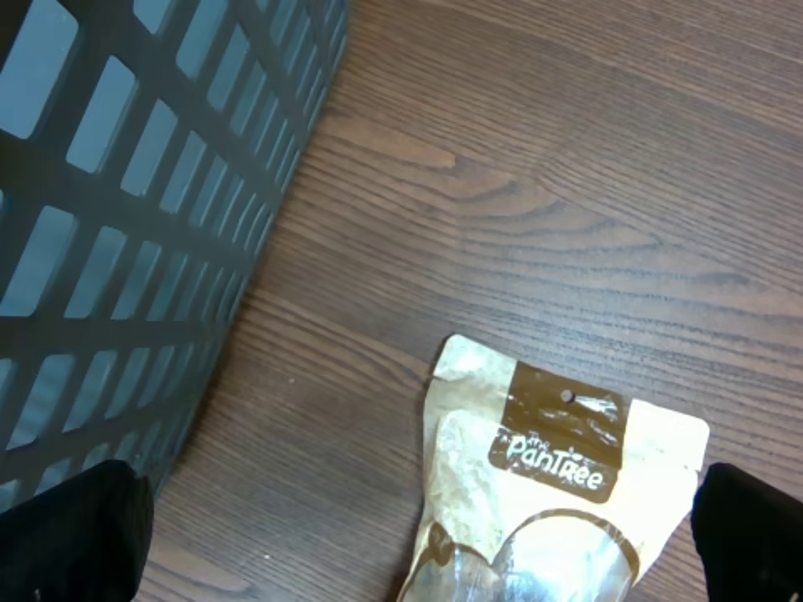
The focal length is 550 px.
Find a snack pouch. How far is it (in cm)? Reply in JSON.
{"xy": [562, 462], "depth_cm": 30.0}
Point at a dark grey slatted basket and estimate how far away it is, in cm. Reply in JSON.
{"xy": [91, 124], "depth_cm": 12.3}
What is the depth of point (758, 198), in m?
0.327
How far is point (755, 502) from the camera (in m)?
0.077
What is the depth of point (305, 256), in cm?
33.4
